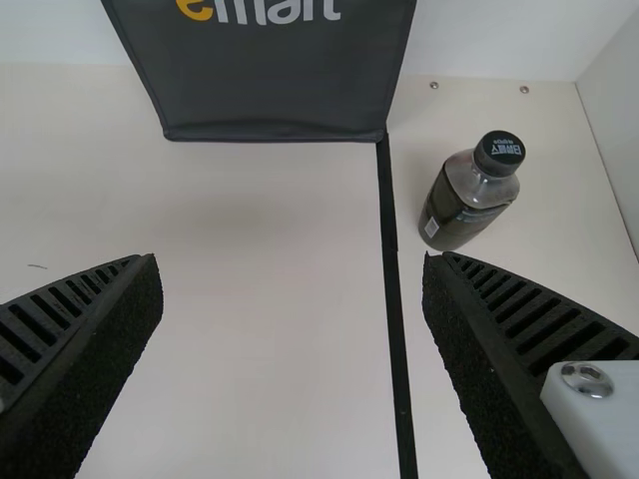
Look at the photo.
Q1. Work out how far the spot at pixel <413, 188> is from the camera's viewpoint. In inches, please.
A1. 20.2 inches.

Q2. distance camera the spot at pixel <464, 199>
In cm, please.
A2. 37.1 centimeters.

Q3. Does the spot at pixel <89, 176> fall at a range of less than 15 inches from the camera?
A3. No.

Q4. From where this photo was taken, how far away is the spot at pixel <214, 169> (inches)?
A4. 20.1 inches.

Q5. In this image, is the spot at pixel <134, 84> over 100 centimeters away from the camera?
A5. No.

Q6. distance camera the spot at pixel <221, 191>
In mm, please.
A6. 497 millimeters.

